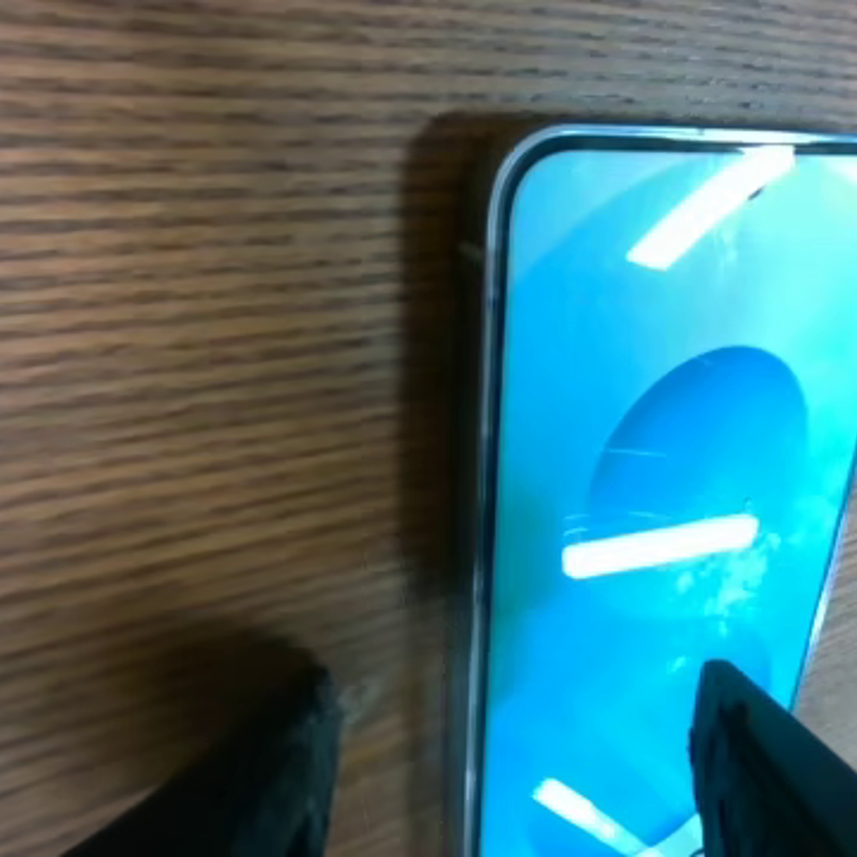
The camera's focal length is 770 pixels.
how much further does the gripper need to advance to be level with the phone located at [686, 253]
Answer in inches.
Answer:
Roughly 0.7 inches.
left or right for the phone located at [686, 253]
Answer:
Right.
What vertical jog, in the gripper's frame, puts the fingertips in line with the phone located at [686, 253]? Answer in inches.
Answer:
2.0 inches up.
